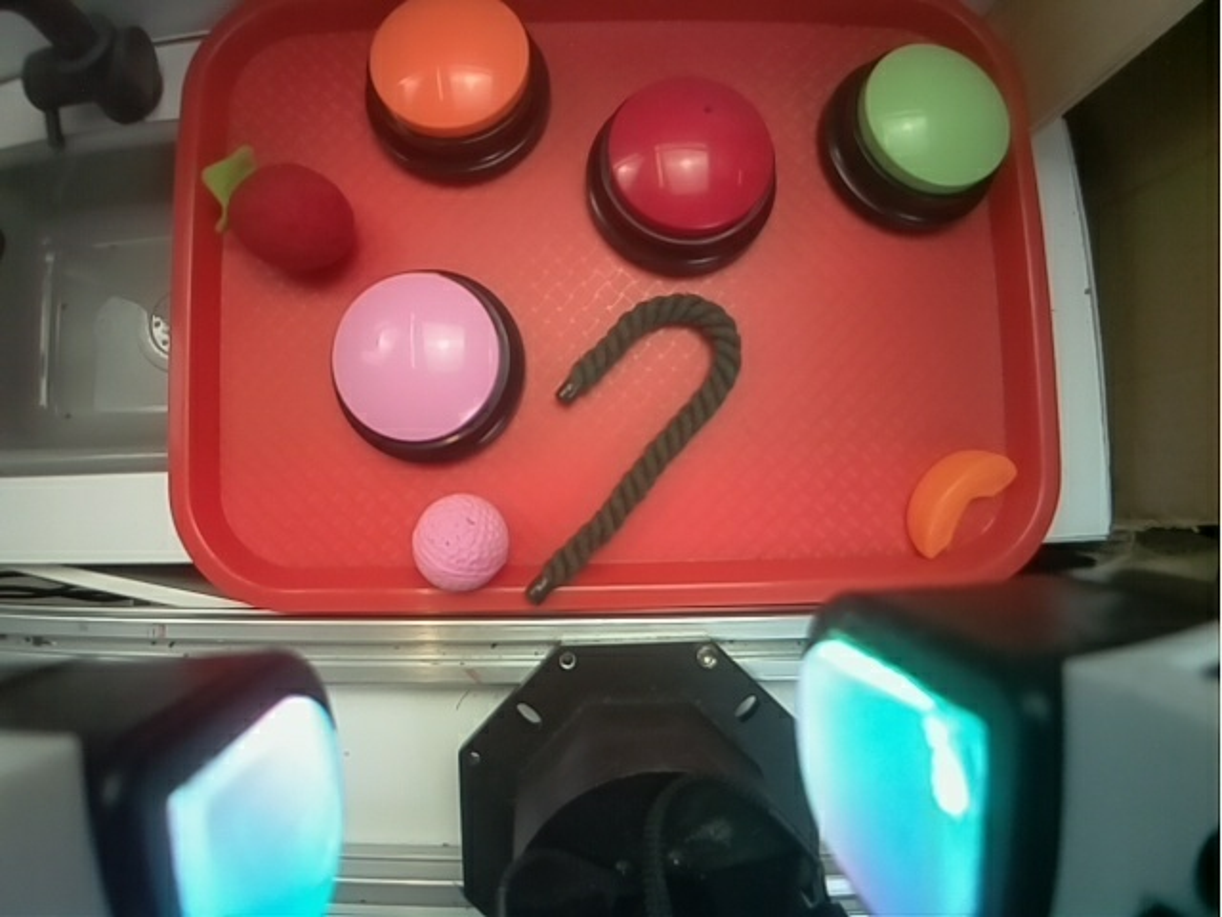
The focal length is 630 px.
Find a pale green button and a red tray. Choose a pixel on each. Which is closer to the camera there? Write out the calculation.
Pale green button: pixel (936, 123), depth ≈ 26.6 cm
Red tray: pixel (898, 352), depth ≈ 29.6 cm
Comparison: 26.6 < 29.6
Closer to the camera: pale green button
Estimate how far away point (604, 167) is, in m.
0.270
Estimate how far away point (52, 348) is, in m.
0.292
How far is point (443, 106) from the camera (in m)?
0.264
